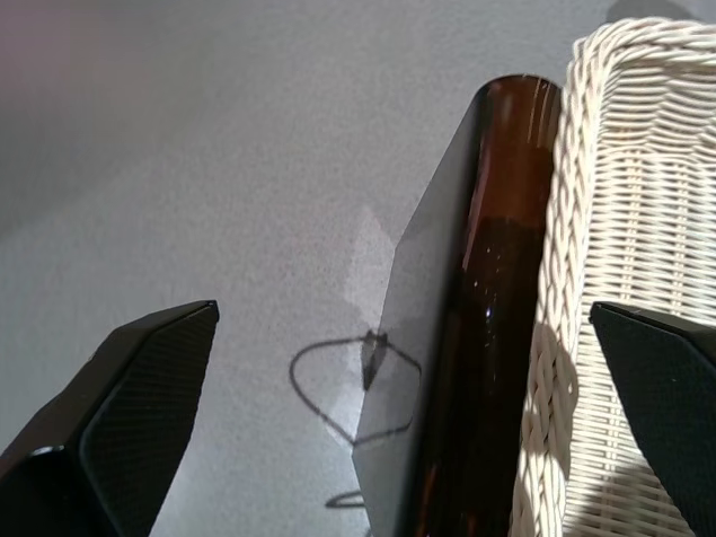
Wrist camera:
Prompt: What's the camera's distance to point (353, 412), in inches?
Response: 22.1 inches from the camera.

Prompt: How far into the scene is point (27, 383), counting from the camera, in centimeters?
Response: About 60.3 centimeters.

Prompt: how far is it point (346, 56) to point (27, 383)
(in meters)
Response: About 0.667 meters.

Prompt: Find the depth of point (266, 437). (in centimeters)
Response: It's roughly 56.5 centimeters from the lens.

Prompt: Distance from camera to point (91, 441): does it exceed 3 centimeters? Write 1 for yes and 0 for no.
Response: 1

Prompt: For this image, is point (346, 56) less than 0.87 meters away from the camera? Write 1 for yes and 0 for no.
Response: 1

